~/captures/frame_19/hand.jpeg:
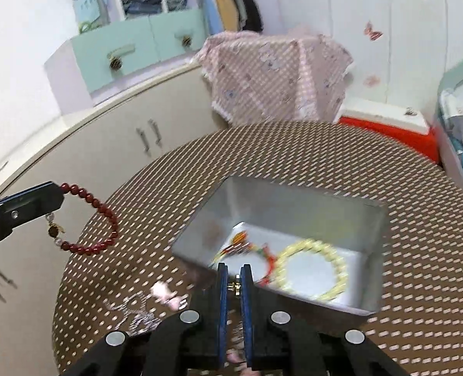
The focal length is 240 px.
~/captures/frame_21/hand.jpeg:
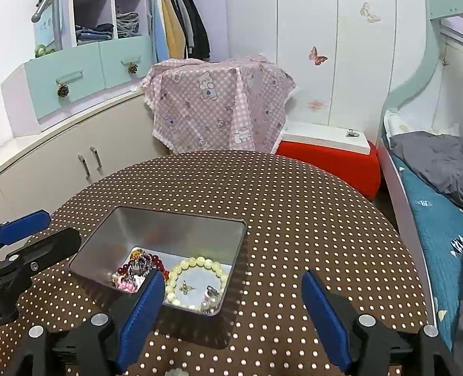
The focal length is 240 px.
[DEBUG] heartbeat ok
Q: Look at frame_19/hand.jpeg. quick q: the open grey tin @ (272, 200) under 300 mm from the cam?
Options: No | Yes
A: Yes
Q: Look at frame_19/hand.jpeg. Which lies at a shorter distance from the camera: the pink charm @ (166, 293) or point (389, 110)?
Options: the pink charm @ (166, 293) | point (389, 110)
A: the pink charm @ (166, 293)
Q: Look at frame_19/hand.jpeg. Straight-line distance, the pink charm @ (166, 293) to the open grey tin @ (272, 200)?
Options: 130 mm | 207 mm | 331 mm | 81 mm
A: 130 mm
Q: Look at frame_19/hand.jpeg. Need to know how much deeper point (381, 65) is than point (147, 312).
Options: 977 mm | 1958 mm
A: 977 mm
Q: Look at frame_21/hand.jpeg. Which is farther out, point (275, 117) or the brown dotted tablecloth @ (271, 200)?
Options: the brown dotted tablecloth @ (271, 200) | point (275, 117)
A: point (275, 117)
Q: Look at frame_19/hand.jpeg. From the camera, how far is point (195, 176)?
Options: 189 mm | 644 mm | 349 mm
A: 349 mm
